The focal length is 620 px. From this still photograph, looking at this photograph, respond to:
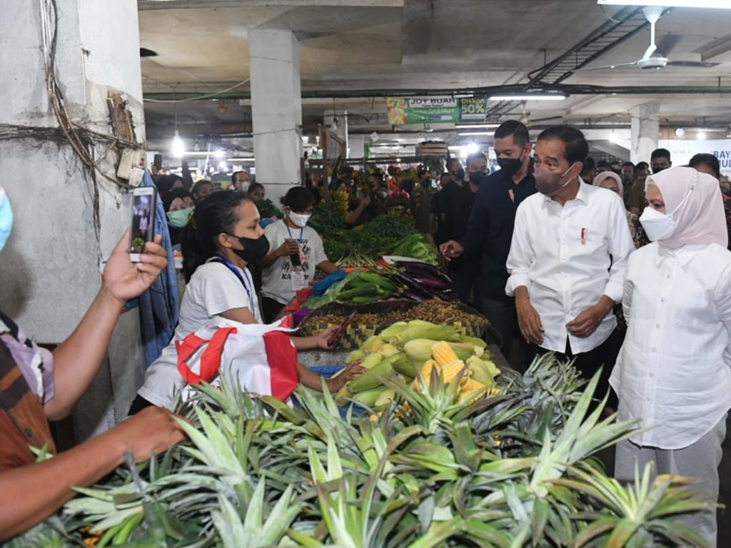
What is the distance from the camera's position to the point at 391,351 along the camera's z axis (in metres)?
2.75

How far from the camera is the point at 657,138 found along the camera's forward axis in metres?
21.8

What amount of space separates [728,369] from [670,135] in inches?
1141

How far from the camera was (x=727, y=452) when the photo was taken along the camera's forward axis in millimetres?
4387

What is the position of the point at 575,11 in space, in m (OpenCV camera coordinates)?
(3.11, -3.89, 9.20)

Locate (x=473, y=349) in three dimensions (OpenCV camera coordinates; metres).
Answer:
(0.48, 0.33, 2.75)

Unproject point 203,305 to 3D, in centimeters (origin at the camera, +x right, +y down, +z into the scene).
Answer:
(-75, 15, 286)

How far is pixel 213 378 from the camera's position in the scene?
8.19ft

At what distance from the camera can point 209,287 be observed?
280cm

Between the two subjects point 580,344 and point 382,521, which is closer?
point 382,521

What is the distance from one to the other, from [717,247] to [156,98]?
45.9 feet

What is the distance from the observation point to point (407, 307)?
12.4ft

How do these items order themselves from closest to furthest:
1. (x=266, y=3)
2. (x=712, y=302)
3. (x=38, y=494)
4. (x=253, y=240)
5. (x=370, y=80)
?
(x=38, y=494), (x=712, y=302), (x=253, y=240), (x=266, y=3), (x=370, y=80)

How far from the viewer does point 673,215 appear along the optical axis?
250 cm

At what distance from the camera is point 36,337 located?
10.5 ft

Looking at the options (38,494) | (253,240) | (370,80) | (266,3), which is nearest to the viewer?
(38,494)

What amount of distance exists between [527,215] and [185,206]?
514 cm

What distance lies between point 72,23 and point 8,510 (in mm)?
2523

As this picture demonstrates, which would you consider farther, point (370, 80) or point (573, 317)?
point (370, 80)

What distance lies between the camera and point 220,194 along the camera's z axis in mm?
3008

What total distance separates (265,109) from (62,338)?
19.1ft

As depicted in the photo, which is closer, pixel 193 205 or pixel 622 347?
pixel 622 347

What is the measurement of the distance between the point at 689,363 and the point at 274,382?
1683 millimetres
